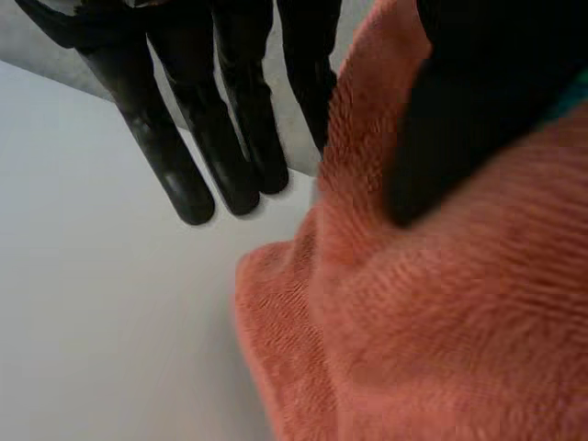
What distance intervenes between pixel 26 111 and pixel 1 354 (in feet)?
0.978

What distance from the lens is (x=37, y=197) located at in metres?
0.326

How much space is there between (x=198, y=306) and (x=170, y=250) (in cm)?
6.2

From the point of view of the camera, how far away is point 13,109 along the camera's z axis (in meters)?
0.399

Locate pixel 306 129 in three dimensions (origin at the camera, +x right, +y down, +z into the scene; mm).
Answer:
(17, -140, 536)

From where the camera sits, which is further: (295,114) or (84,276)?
(295,114)

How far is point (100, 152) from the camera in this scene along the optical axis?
1.298 ft

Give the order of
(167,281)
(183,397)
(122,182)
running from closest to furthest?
(183,397), (167,281), (122,182)

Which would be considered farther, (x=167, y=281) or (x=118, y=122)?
(x=118, y=122)

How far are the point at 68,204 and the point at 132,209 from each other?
2.18 inches

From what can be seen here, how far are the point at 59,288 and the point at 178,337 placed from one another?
9.9 centimetres

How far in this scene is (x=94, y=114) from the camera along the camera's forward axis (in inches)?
17.47

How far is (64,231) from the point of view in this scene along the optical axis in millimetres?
311

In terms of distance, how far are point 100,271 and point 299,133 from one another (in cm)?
34.2

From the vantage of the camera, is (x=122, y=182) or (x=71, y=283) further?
(x=122, y=182)

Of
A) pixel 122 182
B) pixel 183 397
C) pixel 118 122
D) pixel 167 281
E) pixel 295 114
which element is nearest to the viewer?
pixel 183 397

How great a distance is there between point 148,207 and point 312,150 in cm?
27.5

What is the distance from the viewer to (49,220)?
0.314 m

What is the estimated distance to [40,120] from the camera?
402 millimetres

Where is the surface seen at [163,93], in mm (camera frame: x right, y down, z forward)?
(-182, -181, 499)

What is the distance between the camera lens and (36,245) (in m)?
0.292

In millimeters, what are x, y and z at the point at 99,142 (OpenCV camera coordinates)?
(-221, -92, 406)

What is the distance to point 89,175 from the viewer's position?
1.203ft
